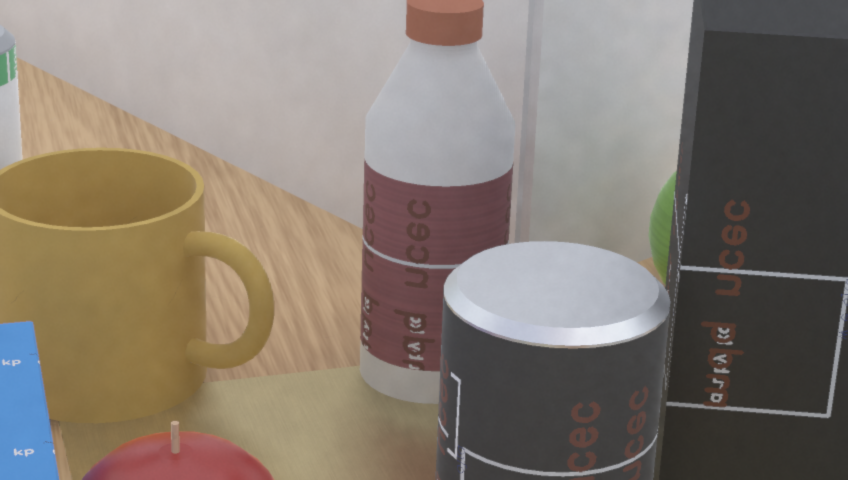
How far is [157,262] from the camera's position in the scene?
697 mm

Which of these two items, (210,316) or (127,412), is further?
(210,316)

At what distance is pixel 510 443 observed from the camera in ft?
1.885

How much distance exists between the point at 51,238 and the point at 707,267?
0.247 metres

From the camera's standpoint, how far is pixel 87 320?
695 millimetres

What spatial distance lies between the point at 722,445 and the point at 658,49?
0.838 feet

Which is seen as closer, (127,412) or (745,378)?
(745,378)

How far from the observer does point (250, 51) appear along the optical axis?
0.939m

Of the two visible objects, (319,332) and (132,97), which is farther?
(132,97)

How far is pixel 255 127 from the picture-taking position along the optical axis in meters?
0.952

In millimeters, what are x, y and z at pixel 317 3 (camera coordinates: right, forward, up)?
(-52, 886, 116)

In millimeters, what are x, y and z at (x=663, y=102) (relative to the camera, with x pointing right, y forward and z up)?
(113, 851, 65)

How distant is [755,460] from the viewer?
2.093 feet

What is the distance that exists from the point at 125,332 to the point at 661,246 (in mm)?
244

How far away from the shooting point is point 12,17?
1.122 metres

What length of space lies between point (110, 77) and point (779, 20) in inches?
21.72

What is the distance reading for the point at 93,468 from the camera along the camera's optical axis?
572 millimetres
